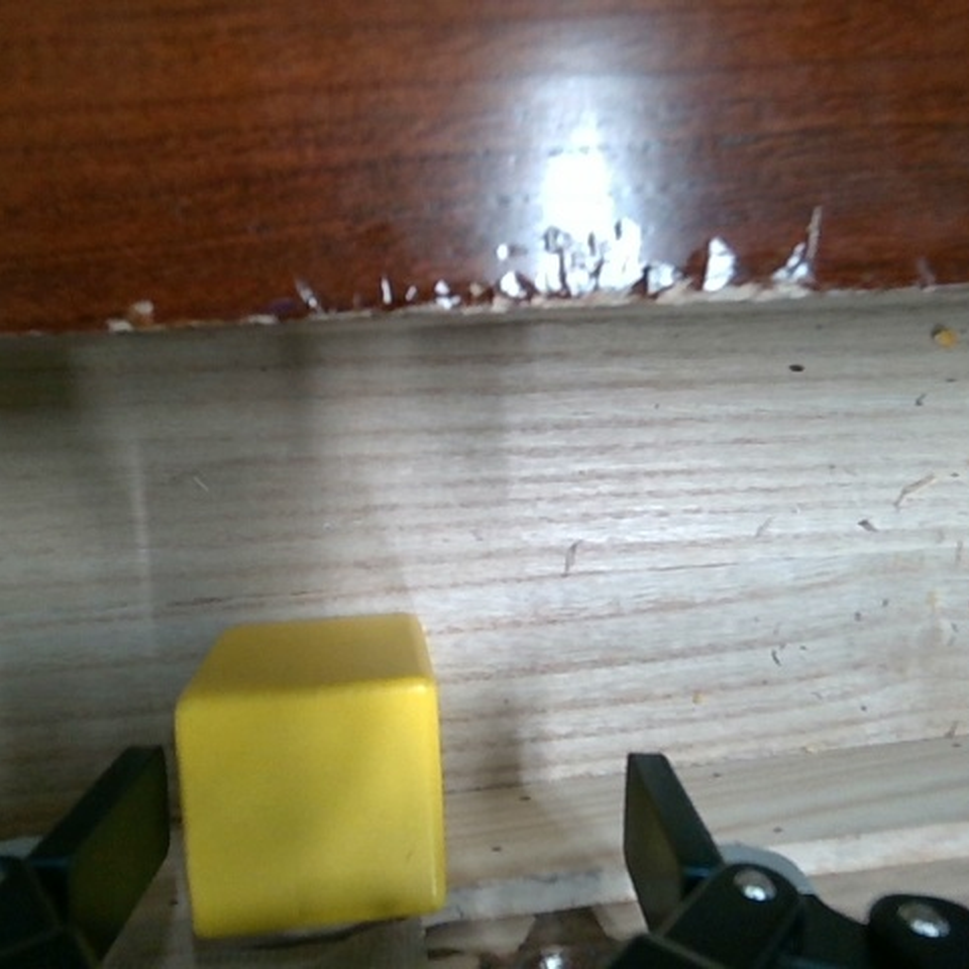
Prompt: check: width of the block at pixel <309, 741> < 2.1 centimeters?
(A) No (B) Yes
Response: A

